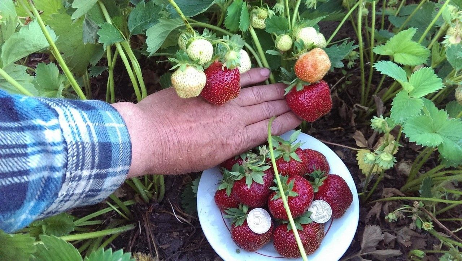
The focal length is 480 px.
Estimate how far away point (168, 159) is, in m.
0.50
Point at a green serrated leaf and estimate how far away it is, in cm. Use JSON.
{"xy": [404, 49], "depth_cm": 49.5}
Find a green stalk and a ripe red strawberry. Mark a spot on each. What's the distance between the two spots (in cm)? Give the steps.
Green stalk: at (94, 234), depth ~ 49.5 cm
Ripe red strawberry: at (306, 237), depth ~ 47.0 cm
Offset across the image ~ 21.7 cm
Depth offset = 49.5 - 47.0 = 2.5 cm
Straight-line distance = sqrt(offset across the image**2 + depth offset**2) = sqrt(21.7**2 + 2.5**2) = 21.8 cm
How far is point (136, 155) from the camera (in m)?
0.47
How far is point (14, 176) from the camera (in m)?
0.38
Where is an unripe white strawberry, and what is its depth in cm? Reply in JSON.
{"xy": [188, 82], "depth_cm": 44.0}
